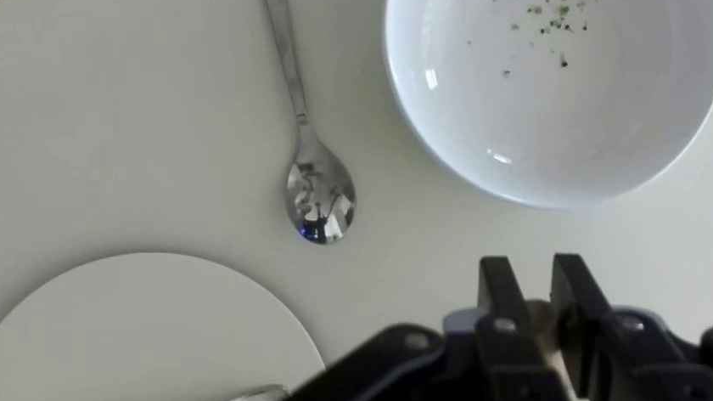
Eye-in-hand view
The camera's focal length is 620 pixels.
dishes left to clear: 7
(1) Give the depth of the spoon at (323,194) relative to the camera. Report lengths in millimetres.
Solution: 347
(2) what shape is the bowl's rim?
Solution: the bowl's rim is round.
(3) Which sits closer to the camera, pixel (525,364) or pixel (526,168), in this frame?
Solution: pixel (525,364)
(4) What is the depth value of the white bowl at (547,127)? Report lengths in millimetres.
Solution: 359
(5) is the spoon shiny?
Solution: yes, it's shiny
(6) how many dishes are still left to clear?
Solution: there are 7 dishes left to clear.
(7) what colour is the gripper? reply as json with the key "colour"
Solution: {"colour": "black"}
